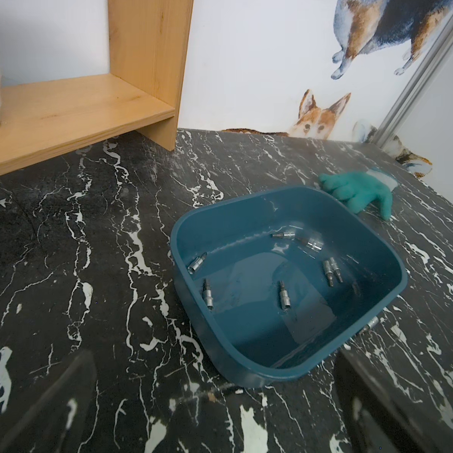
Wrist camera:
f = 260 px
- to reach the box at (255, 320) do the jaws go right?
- yes
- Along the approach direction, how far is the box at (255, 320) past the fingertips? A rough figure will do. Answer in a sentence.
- The gripper's remaining advance to be level with the box at (255, 320) is 13 centimeters.
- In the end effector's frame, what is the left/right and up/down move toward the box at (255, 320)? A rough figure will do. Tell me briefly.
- The gripper should go 4 centimeters right and 12 centimeters down.
